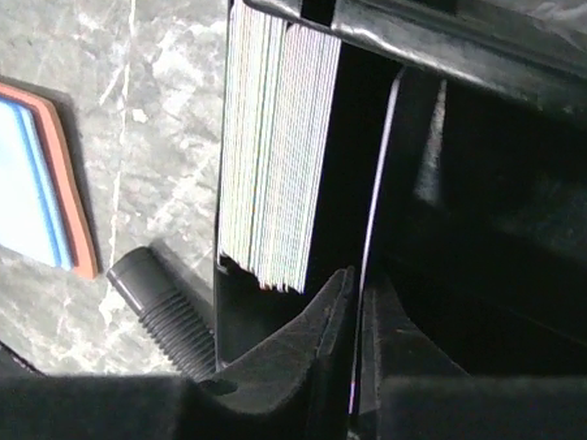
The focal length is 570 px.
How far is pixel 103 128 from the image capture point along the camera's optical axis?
0.28 m

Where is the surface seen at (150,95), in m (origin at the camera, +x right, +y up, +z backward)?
(-0.060, 0.053, -0.251)

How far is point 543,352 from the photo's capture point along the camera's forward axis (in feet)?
0.60

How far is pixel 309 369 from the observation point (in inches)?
3.24

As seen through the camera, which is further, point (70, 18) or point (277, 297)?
point (70, 18)

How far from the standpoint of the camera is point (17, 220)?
33.4 centimetres

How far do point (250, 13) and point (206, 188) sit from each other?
0.13 m

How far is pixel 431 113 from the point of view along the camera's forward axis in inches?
6.81

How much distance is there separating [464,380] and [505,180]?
0.15 meters

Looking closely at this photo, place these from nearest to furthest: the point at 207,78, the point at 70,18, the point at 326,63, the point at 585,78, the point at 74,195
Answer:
the point at 585,78
the point at 326,63
the point at 207,78
the point at 70,18
the point at 74,195

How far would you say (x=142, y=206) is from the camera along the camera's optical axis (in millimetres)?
289

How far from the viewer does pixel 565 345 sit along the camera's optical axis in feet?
0.59

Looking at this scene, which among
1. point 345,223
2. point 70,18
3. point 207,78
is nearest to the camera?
point 345,223

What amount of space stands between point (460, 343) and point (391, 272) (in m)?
0.04

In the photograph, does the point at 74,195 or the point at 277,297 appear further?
the point at 74,195

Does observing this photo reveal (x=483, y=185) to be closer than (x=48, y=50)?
Yes

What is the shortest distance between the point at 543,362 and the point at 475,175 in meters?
0.07

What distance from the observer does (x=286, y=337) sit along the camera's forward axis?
0.316 ft

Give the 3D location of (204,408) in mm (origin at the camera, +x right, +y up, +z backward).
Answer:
(-5, -12, -37)

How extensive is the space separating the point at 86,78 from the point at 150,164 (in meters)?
0.05

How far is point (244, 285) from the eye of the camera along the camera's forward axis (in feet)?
0.60

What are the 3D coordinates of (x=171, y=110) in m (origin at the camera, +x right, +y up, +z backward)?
(-0.050, 0.046, -0.248)

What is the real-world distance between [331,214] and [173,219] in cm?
13.9
